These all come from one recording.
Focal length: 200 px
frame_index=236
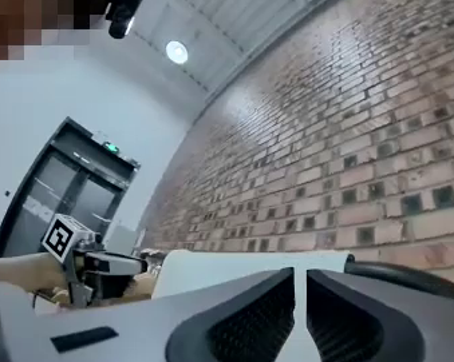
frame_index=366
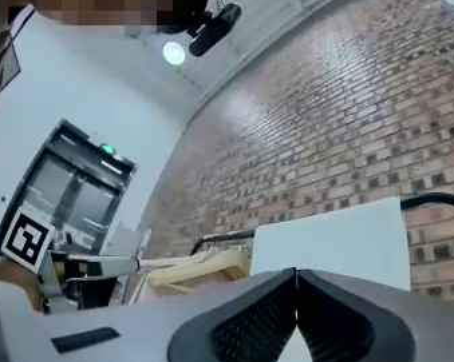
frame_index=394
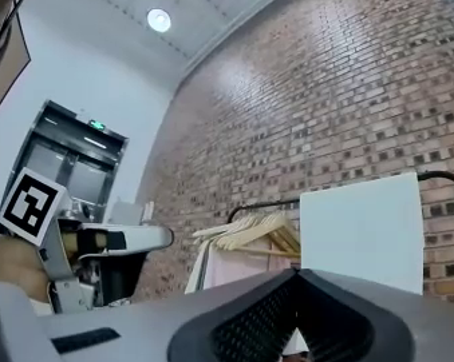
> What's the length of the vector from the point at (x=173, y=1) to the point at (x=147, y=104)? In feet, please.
approximately 8 feet
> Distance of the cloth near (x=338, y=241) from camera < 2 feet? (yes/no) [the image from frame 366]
yes
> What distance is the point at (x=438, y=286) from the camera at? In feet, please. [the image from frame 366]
approximately 1 foot
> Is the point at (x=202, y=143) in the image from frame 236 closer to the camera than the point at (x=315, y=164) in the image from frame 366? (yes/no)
no
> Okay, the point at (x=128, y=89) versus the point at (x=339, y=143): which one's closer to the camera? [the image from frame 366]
the point at (x=339, y=143)
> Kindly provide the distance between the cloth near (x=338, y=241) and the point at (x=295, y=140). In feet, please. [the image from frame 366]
approximately 3 feet
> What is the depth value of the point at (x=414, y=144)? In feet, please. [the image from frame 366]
approximately 2 feet
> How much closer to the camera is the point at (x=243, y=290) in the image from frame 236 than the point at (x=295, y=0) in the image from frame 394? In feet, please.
7 feet
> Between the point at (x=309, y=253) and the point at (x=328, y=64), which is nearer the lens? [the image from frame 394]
the point at (x=309, y=253)
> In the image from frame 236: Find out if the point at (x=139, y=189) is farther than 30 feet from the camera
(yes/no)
no
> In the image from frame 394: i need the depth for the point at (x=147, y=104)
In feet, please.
approximately 16 feet
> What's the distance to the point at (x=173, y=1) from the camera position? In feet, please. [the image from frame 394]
approximately 13 feet
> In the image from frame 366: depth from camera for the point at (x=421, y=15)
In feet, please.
approximately 2 feet
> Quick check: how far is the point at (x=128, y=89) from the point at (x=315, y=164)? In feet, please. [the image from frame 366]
approximately 18 feet
